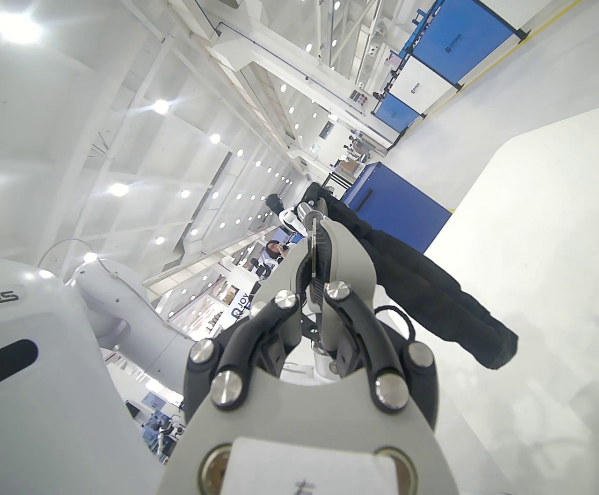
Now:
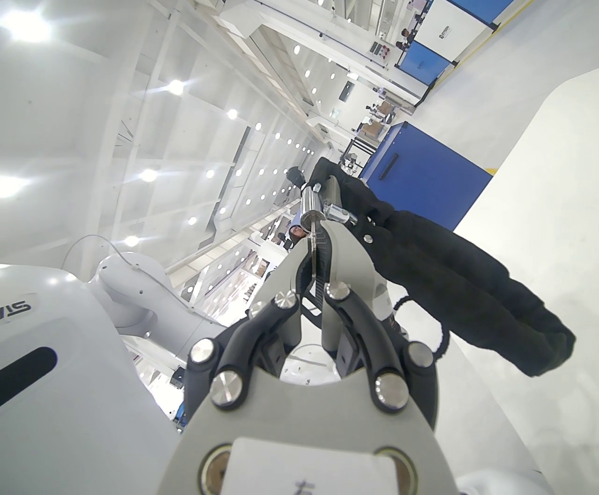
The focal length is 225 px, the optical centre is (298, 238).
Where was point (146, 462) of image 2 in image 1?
[119, 470]
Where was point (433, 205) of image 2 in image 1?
[401, 237]
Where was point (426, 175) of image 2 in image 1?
[395, 210]
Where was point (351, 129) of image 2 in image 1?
[329, 164]
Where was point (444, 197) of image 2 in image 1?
[411, 231]
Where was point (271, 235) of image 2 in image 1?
[243, 261]
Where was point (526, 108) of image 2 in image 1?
[482, 159]
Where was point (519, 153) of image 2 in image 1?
[473, 195]
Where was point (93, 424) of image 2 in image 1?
[68, 425]
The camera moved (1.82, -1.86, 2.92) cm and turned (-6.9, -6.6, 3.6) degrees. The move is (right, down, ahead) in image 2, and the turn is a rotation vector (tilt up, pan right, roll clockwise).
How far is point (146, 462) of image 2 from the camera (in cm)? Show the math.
Same point in image 1: (119, 470)
Lens distortion: too large to triangulate
Depth: about 20.8 cm
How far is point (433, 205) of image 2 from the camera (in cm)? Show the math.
Same point in image 1: (401, 237)
Lens distortion: small
Without the rotation = (401, 237) rotated by (6.9, 6.6, -3.6) degrees = (434, 201)
Parallax in y = 201 - 205 = -4 px, too small to triangulate
Depth: about 112.0 cm
